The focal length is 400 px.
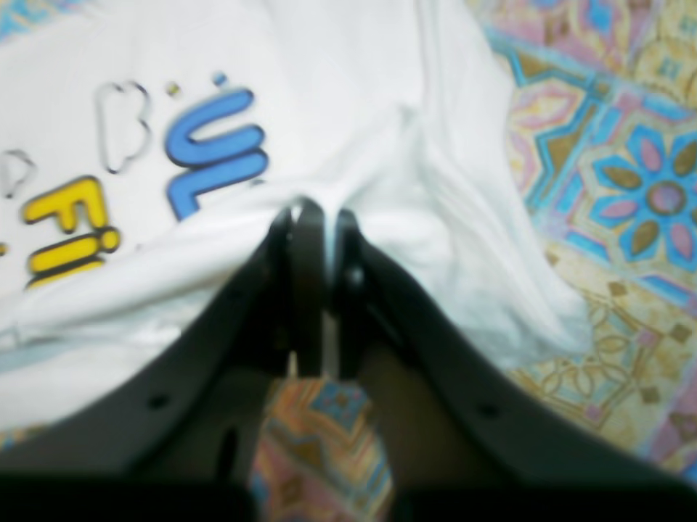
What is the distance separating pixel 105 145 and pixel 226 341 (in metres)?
0.274

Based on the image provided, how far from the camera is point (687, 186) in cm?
21.1

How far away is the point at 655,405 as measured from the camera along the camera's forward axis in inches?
7.96

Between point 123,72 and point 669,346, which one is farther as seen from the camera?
point 123,72

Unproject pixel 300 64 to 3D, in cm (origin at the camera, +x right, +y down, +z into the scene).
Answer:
(-3.2, -12.8, 25.7)

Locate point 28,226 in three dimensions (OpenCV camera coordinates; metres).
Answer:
(-0.239, -0.026, 0.279)

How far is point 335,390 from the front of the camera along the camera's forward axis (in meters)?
0.228

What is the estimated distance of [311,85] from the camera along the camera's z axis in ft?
0.833

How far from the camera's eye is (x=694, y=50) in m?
0.219

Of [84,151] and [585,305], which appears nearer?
[585,305]

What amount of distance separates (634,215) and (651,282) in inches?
1.36

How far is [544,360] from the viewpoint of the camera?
0.667 ft

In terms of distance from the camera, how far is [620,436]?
0.203m

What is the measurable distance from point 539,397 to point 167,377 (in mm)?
197

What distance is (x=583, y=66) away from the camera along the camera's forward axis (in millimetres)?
227

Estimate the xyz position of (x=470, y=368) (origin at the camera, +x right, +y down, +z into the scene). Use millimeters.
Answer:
(20, 18, 67)

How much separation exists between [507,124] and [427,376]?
0.673ft

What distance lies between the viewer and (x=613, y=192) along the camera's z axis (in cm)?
21.6

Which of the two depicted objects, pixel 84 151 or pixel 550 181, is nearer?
pixel 550 181

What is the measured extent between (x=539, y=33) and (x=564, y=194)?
95 millimetres

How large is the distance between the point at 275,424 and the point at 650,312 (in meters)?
0.207
